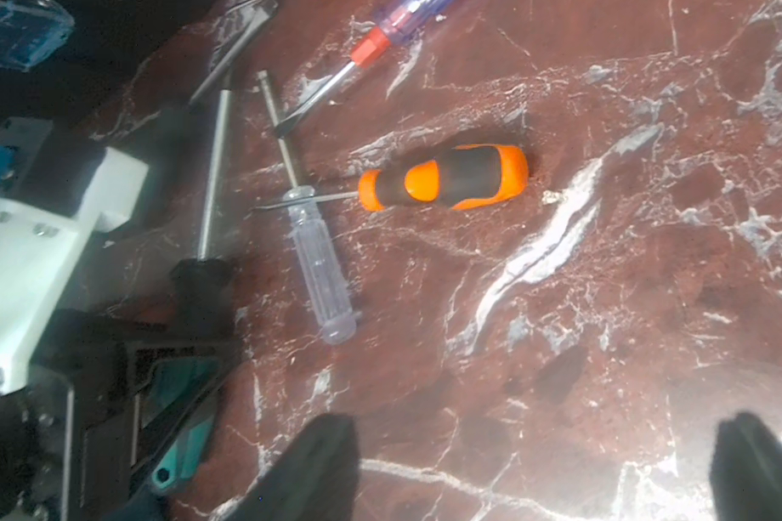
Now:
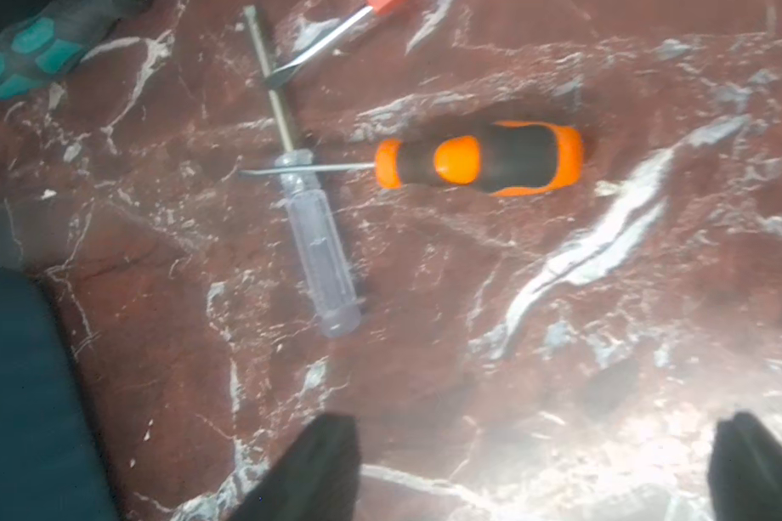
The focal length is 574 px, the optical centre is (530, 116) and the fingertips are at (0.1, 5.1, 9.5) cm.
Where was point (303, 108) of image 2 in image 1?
[306, 152]
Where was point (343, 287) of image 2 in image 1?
[341, 302]
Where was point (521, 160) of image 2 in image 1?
[472, 176]
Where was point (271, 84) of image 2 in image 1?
[279, 134]
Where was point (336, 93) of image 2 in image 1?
[332, 136]
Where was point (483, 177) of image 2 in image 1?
[443, 194]
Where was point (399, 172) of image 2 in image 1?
[377, 197]
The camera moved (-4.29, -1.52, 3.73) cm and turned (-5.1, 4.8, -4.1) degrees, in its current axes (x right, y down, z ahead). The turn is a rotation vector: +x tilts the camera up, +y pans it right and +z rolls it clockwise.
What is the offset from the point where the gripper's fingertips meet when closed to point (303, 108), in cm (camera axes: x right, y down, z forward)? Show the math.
Match in image 1: (306, 152)
Lens distortion: small
Without the rotation = (306, 152) rotated by (5.1, -4.8, 4.1) degrees = (248, 83)
Parallax in x = 248 − 303 = -55 px
Pixels from centre = 248 − 530 = -282 px
Depth = (focal length × move right − pixels from centre × move ahead) / parallax = (574 × (-4.29) − (-282) × 3.73) / (-55) = (-2462.46 − (-1051.86)) / (-55) = -1410.6 / (-55) = 25.6 cm
Right of the camera = (x − centre x) × depth / focal length = (303 − 530) × 25.6 / 574 = -10.1 cm
Down from the camera = (y − centre y) × depth / focal length = (108 − 116) × 25.6 / 574 = -0.4 cm
From the fingertips = (right, down, depth) − fingertips = (-10.1, -0.4, 25.6) − (0.1, 5.1, 9.5) = (-10.2, -5.5, 16.1) cm
Between the fingers? no
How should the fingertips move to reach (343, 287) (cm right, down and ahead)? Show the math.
Match in image 1: (341, 302)
Lens distortion: small
Without the rotation = (341, 302) rotated by (5.1, -4.8, 4.1) degrees = (280, 236)
Parallax in x = 280 − 343 = -63 px
Pixels from centre = 280 − 530 = -250 px
Depth = (focal length × move right − pixels from centre × move ahead) / parallax = (574 × (-4.29) − (-250) × 3.73) / (-63) = (-2462.46 − (-932.5)) / (-63) = -1529.96 / (-63) = 24.3 cm
Right of the camera ≈ -7.9 cm
Down from the camera ≈ 6.8 cm
From the fingertips = (right, down, depth) − fingertips = (-7.9, 6.8, 24.3) − (0.1, 5.1, 9.5) = (-8.0, 1.7, 14.8) cm
Between the fingers? no
